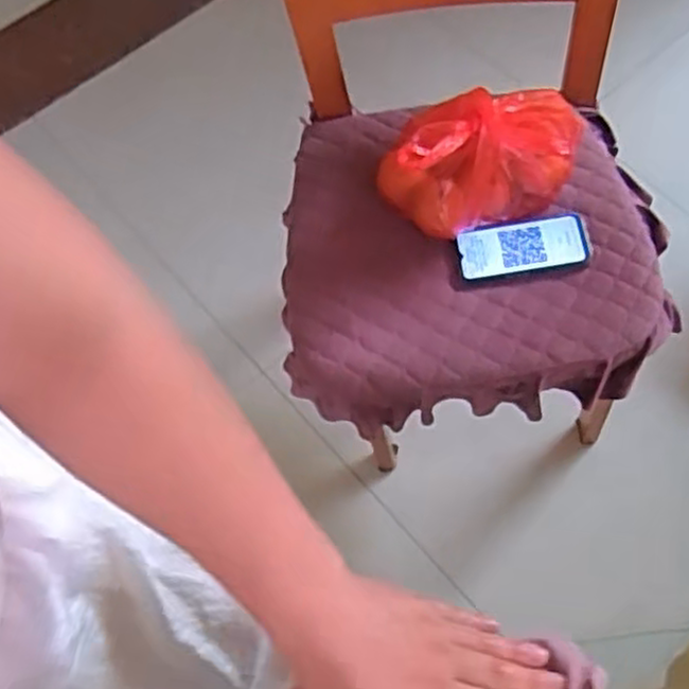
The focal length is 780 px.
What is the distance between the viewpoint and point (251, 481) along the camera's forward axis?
1.293ft

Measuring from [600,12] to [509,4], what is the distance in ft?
0.379

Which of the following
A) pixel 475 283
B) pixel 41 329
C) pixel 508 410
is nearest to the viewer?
pixel 41 329

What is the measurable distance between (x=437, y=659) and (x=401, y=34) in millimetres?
927

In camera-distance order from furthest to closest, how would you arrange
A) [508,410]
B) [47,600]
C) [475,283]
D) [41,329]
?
[508,410], [475,283], [47,600], [41,329]

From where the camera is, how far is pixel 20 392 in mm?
350

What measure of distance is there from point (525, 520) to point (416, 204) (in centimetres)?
61.7

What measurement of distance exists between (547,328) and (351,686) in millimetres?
565

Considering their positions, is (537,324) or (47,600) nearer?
(47,600)

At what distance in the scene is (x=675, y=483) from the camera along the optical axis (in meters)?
1.246

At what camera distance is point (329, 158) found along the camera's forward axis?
1.038m

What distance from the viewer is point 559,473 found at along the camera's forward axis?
50.26 inches

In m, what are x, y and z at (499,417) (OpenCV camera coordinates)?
(0.266, 0.122, 1.295)

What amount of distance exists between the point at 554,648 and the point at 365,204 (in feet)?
2.150

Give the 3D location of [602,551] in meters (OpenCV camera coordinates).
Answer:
(0.435, 0.347, 1.262)

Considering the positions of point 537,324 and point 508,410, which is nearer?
point 537,324

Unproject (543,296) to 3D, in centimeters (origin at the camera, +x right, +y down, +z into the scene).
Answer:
(24.1, -5.8, 91.3)

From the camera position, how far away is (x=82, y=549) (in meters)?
0.510

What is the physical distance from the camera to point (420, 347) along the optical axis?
91.5cm

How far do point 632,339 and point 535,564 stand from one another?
547mm

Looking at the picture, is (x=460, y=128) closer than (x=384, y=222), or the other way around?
(x=460, y=128)

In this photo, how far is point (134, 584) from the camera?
60.1cm

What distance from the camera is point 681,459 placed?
124.7 cm
